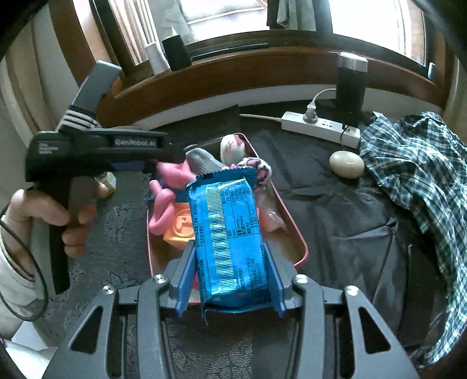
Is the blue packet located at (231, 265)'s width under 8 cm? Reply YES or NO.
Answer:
YES
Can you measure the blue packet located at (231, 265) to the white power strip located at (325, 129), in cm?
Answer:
35.3
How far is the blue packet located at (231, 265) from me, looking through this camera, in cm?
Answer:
10.2
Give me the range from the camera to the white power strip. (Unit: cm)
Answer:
32.2
